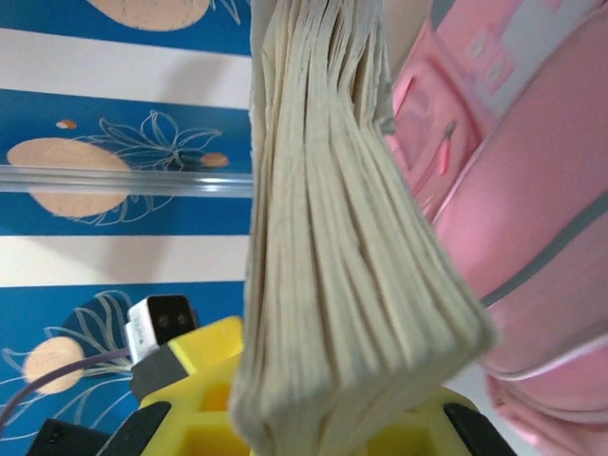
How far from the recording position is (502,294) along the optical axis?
0.244 meters

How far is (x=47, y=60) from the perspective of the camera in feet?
1.754

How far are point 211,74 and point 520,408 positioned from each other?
1.880ft

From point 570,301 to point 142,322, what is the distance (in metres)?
0.274

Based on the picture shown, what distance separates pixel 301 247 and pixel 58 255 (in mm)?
888

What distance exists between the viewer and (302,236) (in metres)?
0.062

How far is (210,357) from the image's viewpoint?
190mm

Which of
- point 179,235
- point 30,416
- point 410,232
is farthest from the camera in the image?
point 179,235

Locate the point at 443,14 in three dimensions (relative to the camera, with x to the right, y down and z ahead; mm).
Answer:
(132, -199, 346)

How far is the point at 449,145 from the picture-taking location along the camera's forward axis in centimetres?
32.2

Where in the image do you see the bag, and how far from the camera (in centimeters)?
(532, 190), 22.6 centimeters

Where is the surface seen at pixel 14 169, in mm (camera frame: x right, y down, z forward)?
(-620, -126, 797)

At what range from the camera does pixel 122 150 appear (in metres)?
0.768

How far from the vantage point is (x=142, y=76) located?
578 mm

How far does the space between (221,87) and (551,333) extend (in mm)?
571

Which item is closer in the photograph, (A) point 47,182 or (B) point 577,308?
(B) point 577,308

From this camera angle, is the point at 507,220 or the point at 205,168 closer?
the point at 507,220

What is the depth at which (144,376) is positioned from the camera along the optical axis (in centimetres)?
20.3
